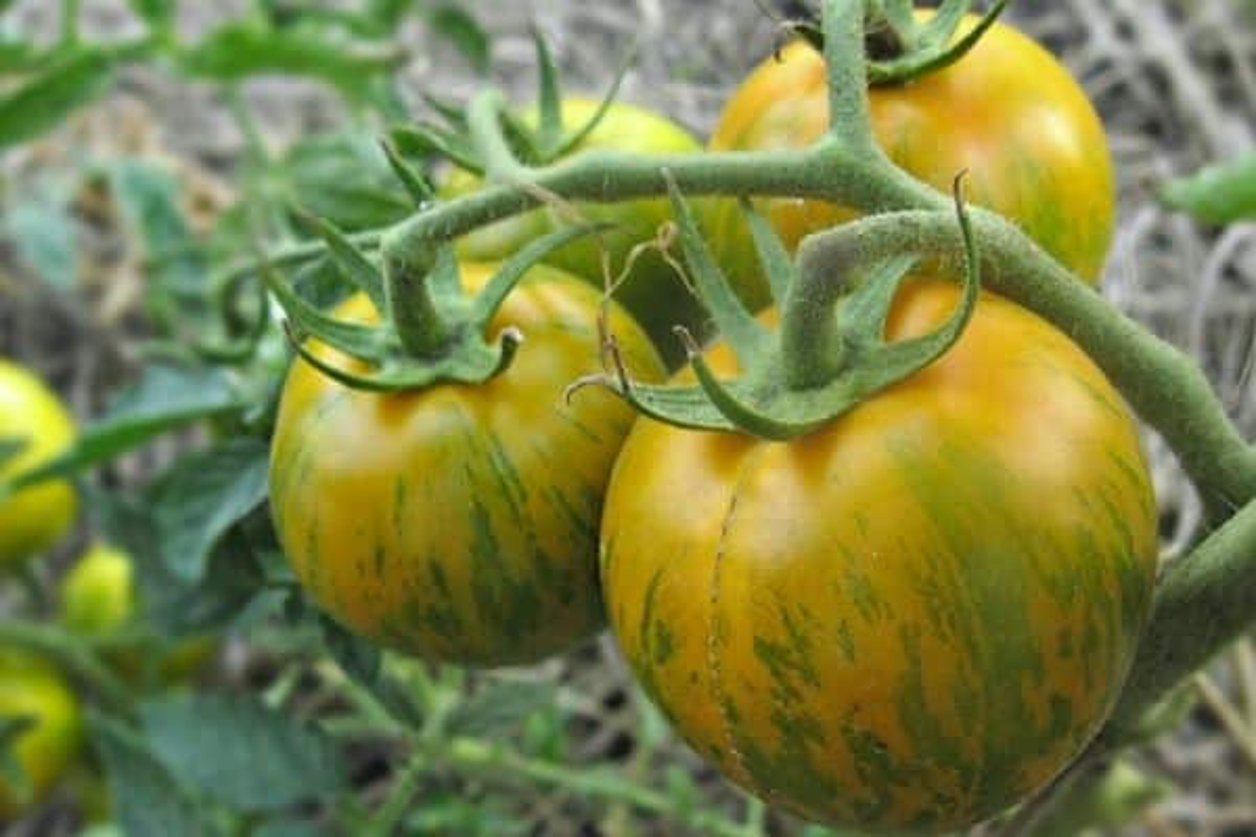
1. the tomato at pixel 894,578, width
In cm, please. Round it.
7 cm
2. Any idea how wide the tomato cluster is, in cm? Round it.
11 cm
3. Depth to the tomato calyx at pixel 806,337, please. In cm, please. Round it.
32 cm
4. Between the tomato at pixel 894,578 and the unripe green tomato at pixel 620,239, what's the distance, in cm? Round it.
10 cm
